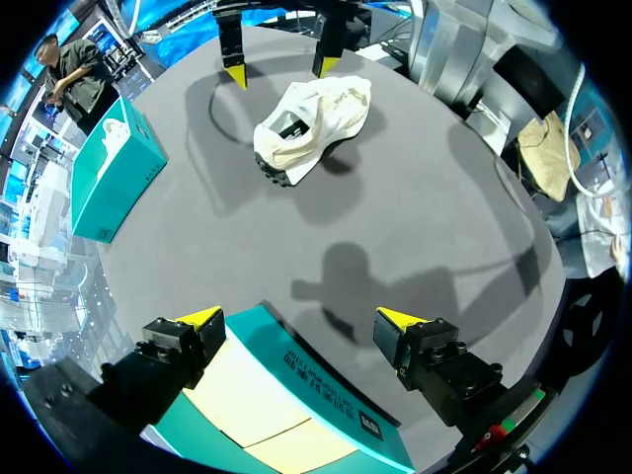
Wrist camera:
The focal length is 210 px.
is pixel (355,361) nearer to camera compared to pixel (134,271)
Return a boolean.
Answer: true
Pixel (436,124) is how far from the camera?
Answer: 359 millimetres
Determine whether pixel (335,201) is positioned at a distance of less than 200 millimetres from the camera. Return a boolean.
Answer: false
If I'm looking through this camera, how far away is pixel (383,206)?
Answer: 337 millimetres
